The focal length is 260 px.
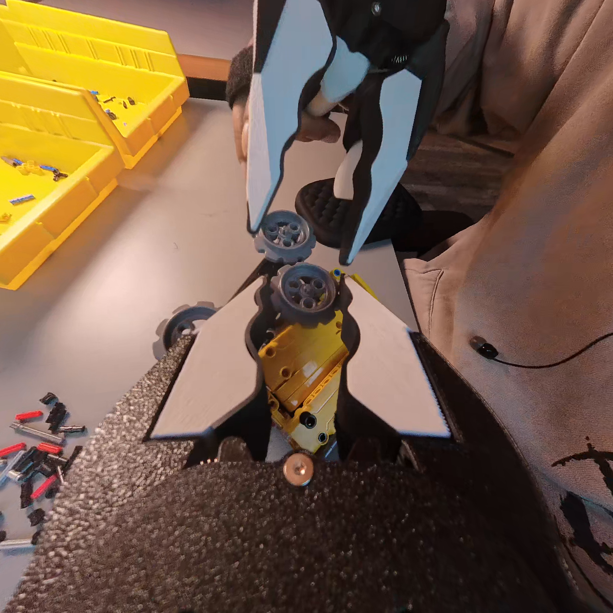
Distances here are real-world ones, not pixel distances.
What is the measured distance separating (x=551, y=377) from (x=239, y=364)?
236 mm

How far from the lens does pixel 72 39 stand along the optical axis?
0.413m

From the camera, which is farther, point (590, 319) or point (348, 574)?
point (590, 319)

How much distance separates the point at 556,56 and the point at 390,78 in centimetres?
21.5

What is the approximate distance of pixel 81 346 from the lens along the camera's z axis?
0.245 meters

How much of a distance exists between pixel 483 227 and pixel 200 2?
0.875 m

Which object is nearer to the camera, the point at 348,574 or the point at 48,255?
the point at 348,574

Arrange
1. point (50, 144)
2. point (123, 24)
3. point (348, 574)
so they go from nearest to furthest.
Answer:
point (348, 574) → point (50, 144) → point (123, 24)

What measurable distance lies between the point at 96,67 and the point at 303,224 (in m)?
0.576

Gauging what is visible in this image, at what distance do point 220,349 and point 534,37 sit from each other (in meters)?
0.360

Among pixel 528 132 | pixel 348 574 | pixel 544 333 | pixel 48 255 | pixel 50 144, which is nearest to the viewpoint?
pixel 348 574

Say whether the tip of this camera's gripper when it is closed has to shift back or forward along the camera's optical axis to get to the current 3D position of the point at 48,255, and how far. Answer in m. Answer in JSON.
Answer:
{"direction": "forward", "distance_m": 0.135}

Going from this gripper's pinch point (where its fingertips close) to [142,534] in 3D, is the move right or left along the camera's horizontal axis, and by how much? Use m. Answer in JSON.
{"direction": "left", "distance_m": 0.028}

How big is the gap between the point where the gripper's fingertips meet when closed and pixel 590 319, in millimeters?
199

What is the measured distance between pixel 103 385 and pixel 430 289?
0.361 m

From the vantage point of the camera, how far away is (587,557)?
0.586 feet

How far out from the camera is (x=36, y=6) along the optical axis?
0.389 meters

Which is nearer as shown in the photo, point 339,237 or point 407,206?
point 339,237

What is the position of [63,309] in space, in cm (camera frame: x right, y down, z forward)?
(-24.8, 0.3, 26.2)

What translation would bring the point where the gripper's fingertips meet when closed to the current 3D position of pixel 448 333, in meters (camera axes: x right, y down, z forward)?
(0.156, 0.044, 0.129)

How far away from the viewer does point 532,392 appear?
7.92 inches

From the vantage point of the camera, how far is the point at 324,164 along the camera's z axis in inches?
17.41

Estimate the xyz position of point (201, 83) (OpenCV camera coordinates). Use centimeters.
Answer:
(-20.4, -43.5, 50.1)

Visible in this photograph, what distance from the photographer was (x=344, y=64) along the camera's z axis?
140mm

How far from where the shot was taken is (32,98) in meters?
0.291

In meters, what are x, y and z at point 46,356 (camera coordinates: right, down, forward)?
(-0.240, 0.046, 0.237)

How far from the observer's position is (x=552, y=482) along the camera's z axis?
0.639 feet
